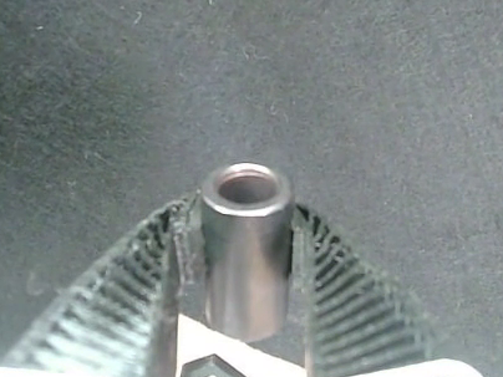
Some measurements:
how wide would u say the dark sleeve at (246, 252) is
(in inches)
In reality, the dark sleeve at (246, 252) is 0.7 in wide.
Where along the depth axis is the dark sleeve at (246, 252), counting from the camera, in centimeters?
In camera coordinates, the dark sleeve at (246, 252) has a depth of 11.8 cm.
